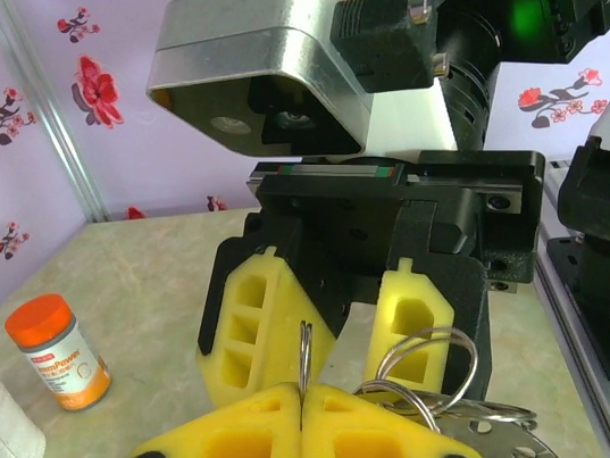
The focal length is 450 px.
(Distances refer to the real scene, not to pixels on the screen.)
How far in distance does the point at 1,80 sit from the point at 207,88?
78.7 cm

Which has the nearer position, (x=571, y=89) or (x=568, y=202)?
(x=568, y=202)

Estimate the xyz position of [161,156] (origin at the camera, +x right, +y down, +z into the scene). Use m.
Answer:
(-0.255, -0.129, 0.791)

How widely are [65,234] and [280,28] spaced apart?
0.832m

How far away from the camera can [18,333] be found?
1.226 feet

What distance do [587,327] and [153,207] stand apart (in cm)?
72.1

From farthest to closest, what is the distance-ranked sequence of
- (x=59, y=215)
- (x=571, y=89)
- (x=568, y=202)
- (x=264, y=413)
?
(x=59, y=215), (x=571, y=89), (x=568, y=202), (x=264, y=413)

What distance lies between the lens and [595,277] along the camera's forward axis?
38.7cm

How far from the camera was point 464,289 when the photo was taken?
0.367 ft

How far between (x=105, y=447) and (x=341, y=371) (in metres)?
0.220

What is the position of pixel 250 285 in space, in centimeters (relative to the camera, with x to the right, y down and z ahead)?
(-1.7, 1.8, 14.1)

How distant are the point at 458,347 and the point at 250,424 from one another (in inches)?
2.33

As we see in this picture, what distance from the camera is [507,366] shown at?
14.84 inches

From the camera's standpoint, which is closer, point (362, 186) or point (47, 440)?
point (362, 186)

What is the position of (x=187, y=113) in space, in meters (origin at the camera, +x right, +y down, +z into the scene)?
(-0.029, -0.029, 0.111)

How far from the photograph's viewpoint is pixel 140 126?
76.7 centimetres

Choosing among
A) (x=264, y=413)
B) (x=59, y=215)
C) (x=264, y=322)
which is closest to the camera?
(x=264, y=413)

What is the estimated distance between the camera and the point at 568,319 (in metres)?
0.406

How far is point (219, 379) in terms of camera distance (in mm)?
132

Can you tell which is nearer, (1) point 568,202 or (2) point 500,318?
(1) point 568,202

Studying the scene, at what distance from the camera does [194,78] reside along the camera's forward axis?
9.5cm

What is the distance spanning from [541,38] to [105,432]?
44.0 centimetres

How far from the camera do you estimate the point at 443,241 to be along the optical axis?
4.66 inches
